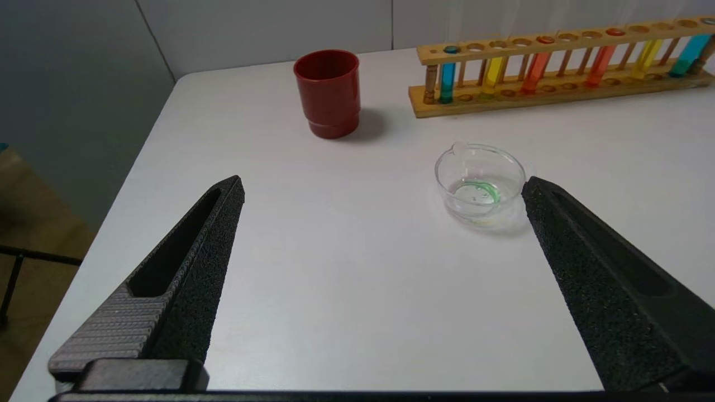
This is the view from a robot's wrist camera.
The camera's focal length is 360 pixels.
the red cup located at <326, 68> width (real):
0.07 m
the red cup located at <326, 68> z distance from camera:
0.48 m
